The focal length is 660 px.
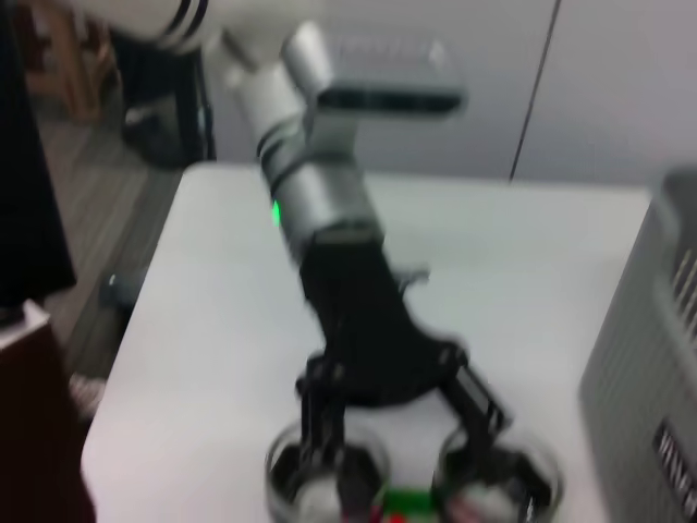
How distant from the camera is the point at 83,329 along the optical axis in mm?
1411

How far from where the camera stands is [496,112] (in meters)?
0.780

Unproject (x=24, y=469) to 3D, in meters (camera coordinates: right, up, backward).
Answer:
(-0.428, -0.264, -0.861)

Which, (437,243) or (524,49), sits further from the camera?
(524,49)

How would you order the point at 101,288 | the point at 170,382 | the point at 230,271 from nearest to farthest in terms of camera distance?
1. the point at 170,382
2. the point at 230,271
3. the point at 101,288

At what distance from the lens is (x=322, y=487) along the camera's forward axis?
42.2cm

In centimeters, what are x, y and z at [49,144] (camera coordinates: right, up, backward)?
(-91.7, 36.2, -200.0)

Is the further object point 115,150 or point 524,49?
point 115,150

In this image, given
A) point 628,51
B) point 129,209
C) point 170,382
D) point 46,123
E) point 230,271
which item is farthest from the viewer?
point 46,123

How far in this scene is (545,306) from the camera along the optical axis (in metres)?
0.565

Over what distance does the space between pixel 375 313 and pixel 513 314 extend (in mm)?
258

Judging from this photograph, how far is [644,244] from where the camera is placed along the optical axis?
1.264 feet

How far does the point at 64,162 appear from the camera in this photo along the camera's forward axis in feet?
6.303

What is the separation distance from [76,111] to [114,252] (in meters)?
0.757

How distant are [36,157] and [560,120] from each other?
0.557 m

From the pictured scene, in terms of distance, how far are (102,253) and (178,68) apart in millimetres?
719

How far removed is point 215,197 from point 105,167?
54.42 inches

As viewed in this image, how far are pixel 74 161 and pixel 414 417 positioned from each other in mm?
1737

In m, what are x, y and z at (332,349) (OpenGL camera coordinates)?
(-0.011, -0.041, -0.318)

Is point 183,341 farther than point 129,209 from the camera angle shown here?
No

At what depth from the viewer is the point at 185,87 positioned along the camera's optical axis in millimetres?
1030

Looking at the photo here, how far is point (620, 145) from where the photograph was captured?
0.785 metres

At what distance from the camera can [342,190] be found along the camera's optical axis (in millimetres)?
346
